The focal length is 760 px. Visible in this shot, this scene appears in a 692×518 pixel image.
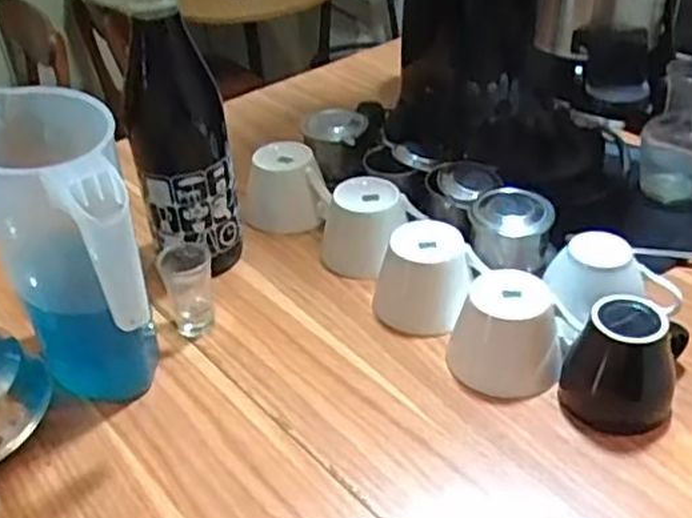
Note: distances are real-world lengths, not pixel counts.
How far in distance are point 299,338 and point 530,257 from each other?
219mm

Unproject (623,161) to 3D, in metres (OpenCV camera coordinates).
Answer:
(0.316, -0.111, 0.861)

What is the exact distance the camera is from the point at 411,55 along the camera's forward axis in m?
1.012

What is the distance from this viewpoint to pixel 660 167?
2.733 feet

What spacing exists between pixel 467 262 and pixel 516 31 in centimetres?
34.4

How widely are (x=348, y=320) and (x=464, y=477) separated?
193 millimetres

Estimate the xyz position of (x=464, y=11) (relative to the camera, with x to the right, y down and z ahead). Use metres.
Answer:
(0.136, -0.283, 0.867)

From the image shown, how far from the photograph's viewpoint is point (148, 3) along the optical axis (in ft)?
2.016

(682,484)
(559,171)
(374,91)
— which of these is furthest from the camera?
(374,91)

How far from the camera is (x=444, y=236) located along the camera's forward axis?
2.116ft

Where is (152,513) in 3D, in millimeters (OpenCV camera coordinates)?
(-128, 169, 507)

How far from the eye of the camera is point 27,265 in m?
0.532

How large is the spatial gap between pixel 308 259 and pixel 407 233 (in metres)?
0.128

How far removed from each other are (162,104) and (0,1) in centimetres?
225.2

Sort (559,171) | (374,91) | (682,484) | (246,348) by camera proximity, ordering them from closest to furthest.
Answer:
(682,484)
(246,348)
(559,171)
(374,91)

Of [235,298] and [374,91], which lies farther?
[374,91]

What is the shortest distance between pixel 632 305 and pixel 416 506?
206 millimetres

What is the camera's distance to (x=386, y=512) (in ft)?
1.626

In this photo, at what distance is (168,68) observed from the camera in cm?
64.2

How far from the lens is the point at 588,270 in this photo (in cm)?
59.7

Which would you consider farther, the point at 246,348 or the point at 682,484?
the point at 246,348

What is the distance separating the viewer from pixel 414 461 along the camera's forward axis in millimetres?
528

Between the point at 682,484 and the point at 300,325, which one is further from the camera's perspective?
the point at 300,325
